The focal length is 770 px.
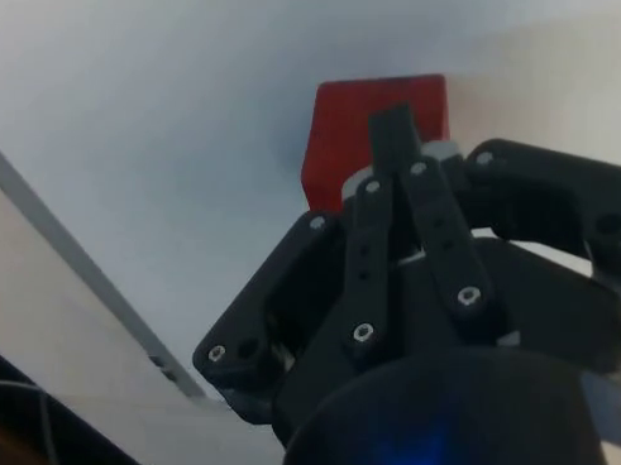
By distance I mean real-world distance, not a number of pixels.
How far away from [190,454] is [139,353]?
0.227 metres

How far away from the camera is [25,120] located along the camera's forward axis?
0.350m

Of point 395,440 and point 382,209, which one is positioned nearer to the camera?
point 395,440

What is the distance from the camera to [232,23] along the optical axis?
0.933ft

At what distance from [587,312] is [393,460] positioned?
0.154 ft

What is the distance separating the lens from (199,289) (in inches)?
17.82

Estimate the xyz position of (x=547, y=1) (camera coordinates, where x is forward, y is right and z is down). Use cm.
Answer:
(25.7, 7.8, -7.6)

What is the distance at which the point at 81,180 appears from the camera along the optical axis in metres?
0.379

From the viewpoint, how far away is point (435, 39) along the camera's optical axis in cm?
27.6

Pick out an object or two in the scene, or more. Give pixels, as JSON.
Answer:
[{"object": "small red cube", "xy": [357, 138]}]

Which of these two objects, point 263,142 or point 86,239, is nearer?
point 263,142

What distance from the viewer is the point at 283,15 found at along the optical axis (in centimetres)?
27.8

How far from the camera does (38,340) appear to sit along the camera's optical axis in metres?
0.571

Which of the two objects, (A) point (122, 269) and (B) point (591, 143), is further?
(A) point (122, 269)

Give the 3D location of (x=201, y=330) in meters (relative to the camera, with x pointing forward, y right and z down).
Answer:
(0.497, -0.070, 0.064)

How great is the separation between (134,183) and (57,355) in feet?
0.876

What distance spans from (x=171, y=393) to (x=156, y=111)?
0.339 metres

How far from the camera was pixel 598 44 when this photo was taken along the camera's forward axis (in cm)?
26.8
